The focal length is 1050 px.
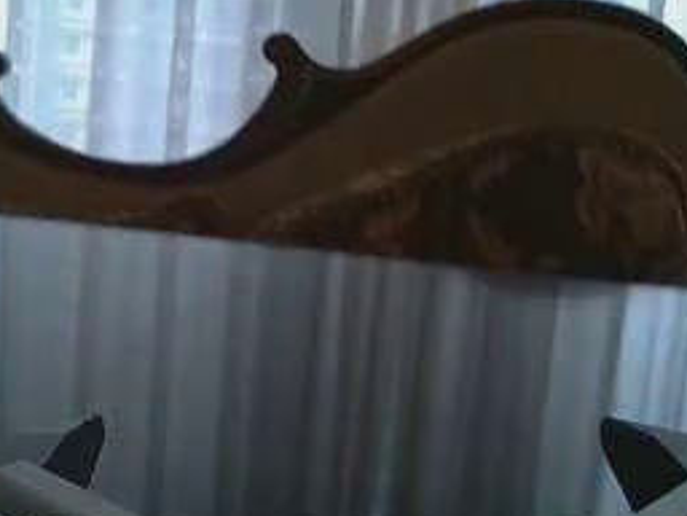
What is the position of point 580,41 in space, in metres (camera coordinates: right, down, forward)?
(0.413, -0.378, 1.825)

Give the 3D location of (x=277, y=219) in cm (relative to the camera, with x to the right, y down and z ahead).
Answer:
(-10.6, -6.4, 168.2)

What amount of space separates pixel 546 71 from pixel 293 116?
0.457m

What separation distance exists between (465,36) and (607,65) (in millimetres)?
251

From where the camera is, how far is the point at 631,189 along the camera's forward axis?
1.604m

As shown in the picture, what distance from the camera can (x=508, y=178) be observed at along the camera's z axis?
162.6cm

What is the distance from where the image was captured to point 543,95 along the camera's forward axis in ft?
5.937

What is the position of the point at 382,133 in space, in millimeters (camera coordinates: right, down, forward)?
(68, -223, 1861)

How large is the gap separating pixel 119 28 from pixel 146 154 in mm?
313

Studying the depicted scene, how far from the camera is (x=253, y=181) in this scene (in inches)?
74.93

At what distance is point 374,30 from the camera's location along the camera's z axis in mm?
2475

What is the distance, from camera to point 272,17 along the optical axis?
96.73 inches

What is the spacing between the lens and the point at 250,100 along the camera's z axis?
8.206 feet

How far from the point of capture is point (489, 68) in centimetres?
183.2

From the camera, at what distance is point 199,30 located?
2493 millimetres
